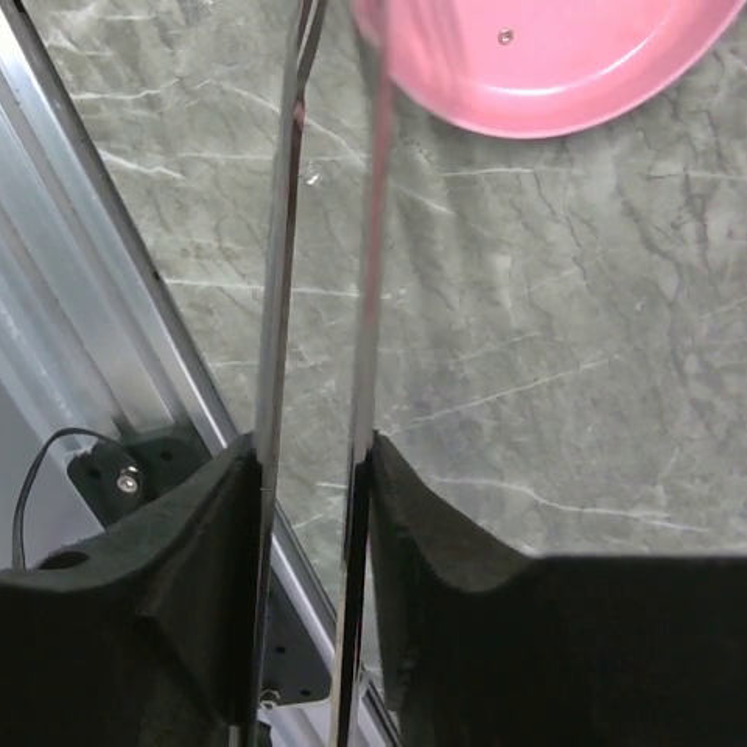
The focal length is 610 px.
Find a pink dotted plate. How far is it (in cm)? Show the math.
Location: (506, 69)
Opposite edges: (391, 69), (687, 69)
Apparent size = 687 − 391 = 296 px
Actual size ≈ 8.8 cm
Depth = focal length × actual size / apparent size = 610 × 8.8 / 296 = 18.1 cm
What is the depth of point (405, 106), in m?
0.211
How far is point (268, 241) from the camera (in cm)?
23.9
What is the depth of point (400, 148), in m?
0.218
